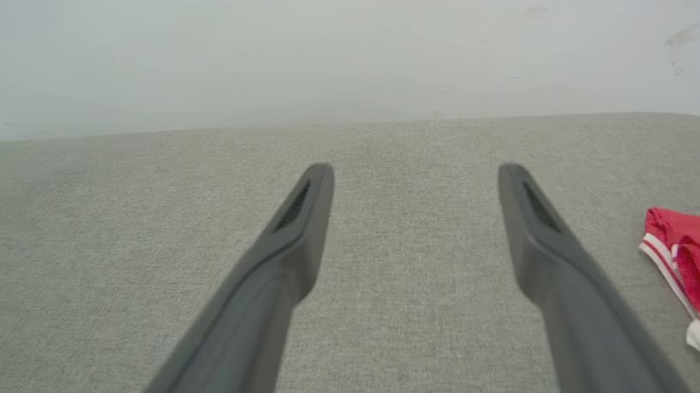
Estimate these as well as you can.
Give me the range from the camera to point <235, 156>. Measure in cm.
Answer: 43.4
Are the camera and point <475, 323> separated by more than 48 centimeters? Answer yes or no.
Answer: No.
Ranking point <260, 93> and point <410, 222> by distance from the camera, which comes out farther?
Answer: point <260, 93>
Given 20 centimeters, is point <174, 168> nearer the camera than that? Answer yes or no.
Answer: No.
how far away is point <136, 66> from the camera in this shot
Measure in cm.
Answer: 68.6
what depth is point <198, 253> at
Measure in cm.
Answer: 31.8
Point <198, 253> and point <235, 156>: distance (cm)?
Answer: 14.2
